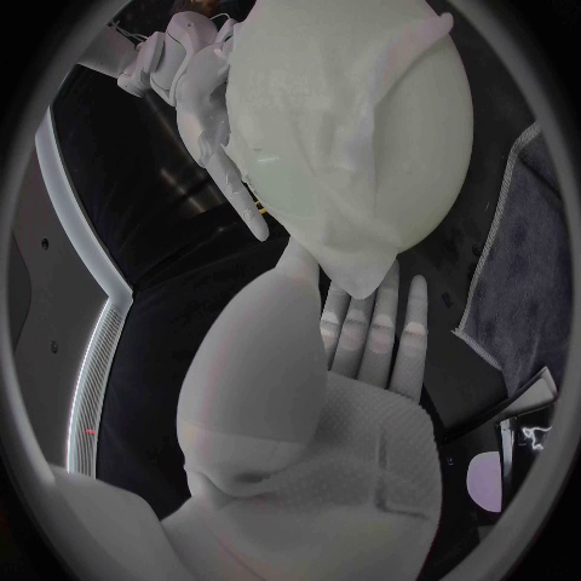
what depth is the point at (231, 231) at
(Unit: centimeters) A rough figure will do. Maybe 107 centimeters.
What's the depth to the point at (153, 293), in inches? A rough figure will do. The depth is 38 inches.
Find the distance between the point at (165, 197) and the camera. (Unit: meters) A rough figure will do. About 0.79 meters from the camera.
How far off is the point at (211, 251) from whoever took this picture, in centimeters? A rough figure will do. The depth is 102 centimeters.
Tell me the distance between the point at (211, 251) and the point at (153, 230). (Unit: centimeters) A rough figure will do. About 47 centimeters apart.
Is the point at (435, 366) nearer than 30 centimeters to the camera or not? Yes
